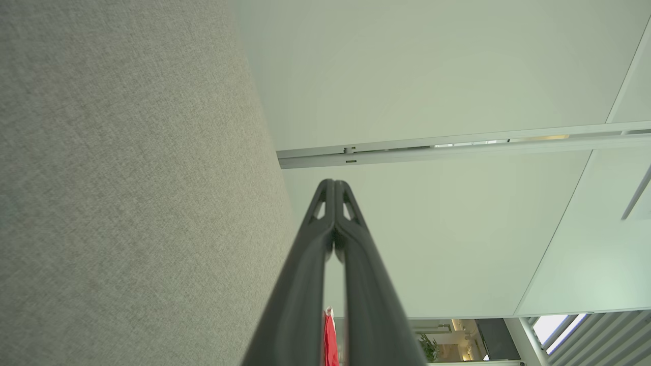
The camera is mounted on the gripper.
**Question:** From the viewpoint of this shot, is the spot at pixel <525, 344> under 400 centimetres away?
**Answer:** yep

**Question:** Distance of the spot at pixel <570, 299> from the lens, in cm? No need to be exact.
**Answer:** Approximately 99 centimetres.

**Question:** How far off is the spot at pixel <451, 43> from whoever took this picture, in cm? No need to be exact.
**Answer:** That's 56 centimetres.

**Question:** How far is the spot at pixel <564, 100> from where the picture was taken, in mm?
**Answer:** 588 millimetres, roughly.

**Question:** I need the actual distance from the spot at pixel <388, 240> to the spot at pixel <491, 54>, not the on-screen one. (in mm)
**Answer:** 656 millimetres

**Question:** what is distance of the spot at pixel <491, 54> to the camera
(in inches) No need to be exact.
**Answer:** 22 inches or so.

